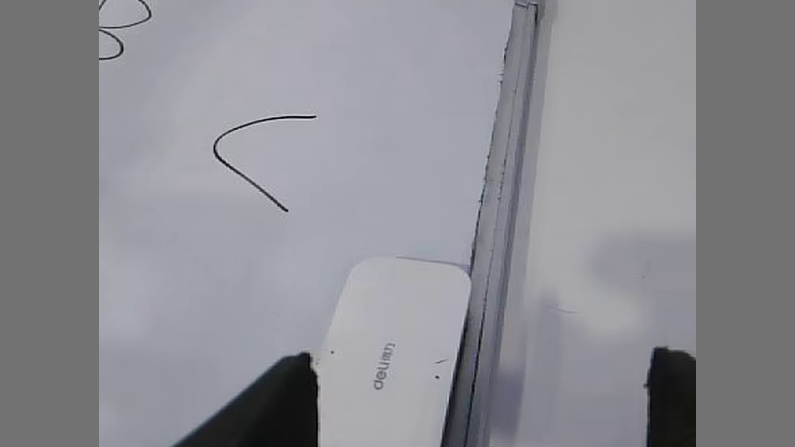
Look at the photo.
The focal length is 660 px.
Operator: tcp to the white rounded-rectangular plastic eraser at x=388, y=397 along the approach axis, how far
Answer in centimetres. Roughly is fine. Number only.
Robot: 14
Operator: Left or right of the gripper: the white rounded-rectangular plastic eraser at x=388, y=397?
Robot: left
